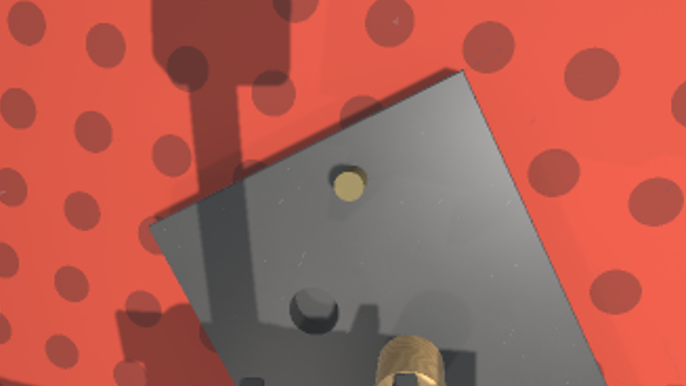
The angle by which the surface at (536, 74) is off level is 0°.
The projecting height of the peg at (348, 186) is 0.5 in.
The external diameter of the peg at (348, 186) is 0.4 in.
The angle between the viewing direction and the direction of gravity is 15°.
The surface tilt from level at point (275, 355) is 0°.
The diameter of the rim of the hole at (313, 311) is 0.8 in.
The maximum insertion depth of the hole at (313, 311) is 0.4 in.
